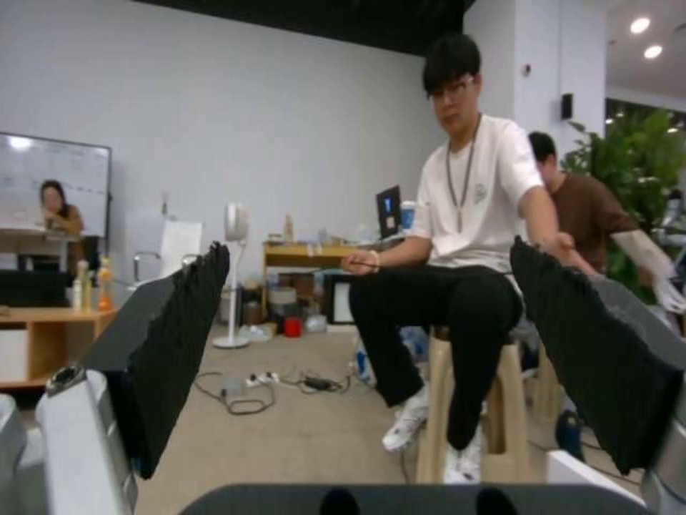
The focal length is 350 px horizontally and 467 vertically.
> Work out how far the spot at (x=201, y=23) is from the camera's viewpoint. Measure in m.
about 4.60 m
> Depth estimate for the spot at (x=542, y=26), please. Measure in m.
about 4.08 m
> Which is nearest the camera out of the spot at (x=645, y=61) and the spot at (x=265, y=338)?
the spot at (x=265, y=338)
> What's the camera's distance to the spot at (x=269, y=458)? Measure in m.
about 1.41 m
> What's the camera depth reading for the spot at (x=141, y=176)? Measure in m.
about 4.41 m
> Looking at this photo, what's the depth of the spot at (x=259, y=209)? Measure in m.
about 4.69 m
> Straight-line distance, the spot at (x=542, y=26) to the spot at (x=201, y=23)? Measure in m.
about 4.23 m
